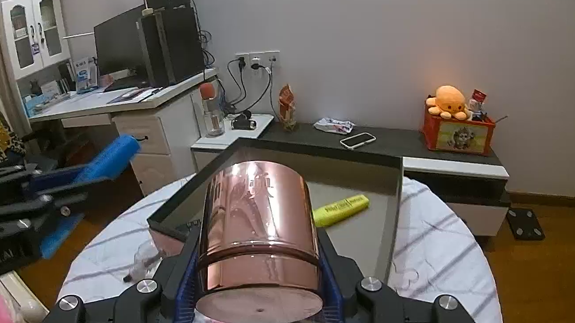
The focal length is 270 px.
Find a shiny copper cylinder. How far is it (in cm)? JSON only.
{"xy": [257, 257], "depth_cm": 7.9}
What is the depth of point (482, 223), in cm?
87.2
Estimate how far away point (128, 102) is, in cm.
106.0
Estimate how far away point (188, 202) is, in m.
0.37
